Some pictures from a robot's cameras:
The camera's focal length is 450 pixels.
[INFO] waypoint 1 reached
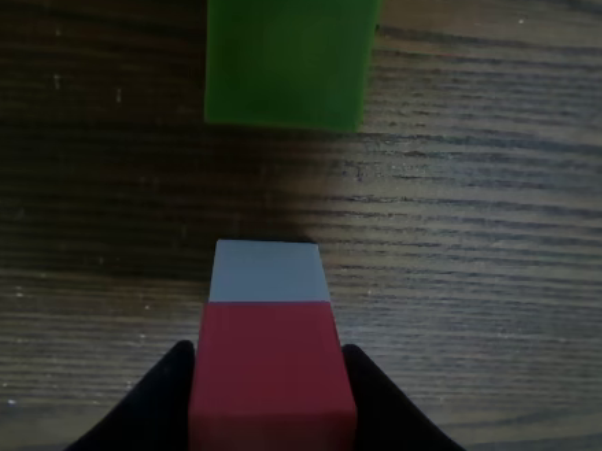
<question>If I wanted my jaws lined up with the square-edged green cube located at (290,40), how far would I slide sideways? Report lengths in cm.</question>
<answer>Right: 0.3 centimetres.</answer>
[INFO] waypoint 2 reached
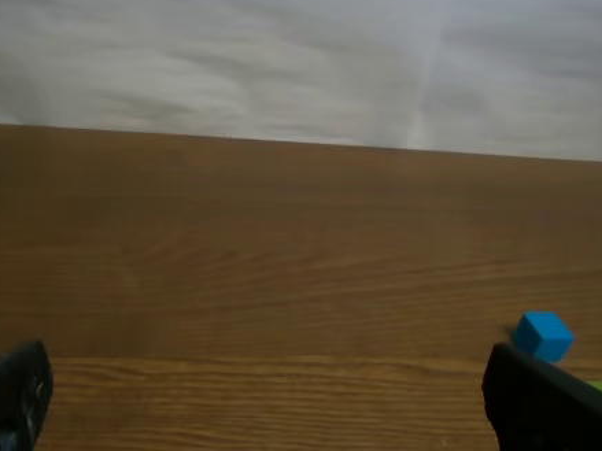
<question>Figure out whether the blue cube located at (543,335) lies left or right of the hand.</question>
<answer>Right.</answer>
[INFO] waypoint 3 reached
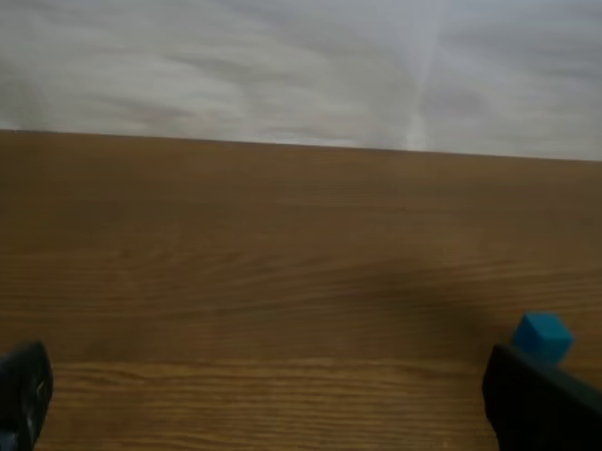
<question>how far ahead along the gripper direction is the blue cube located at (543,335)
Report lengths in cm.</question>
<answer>18.7 centimetres.</answer>
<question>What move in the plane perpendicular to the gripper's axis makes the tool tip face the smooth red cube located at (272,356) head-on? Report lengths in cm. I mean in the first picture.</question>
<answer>Right: 0.2 centimetres; up: 1.9 centimetres.</answer>
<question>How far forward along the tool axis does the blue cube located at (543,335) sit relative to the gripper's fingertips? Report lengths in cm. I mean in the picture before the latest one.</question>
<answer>18.7 centimetres.</answer>
